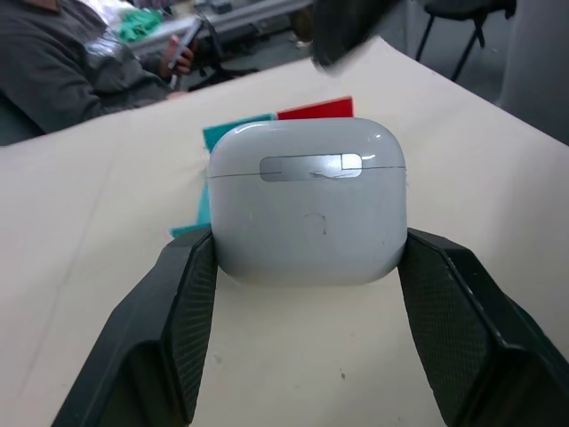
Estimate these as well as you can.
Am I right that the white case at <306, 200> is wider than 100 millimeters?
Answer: No
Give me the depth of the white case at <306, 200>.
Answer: 88 millimeters
